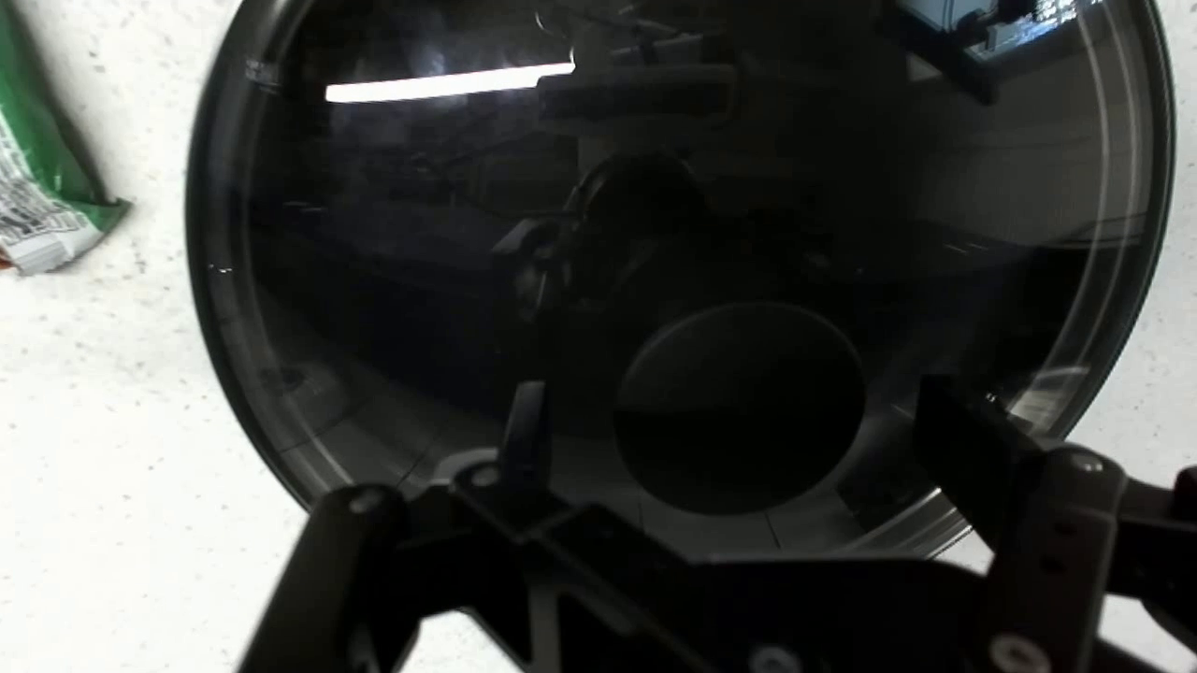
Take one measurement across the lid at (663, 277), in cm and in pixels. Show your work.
Actual span ≈ 27.8 cm
Edge pixels: (194, 277), (1148, 277)
Apparent span = 1148 - 194 = 954 px
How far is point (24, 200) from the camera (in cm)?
21.5
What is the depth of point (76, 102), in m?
0.221
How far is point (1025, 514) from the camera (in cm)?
9.3
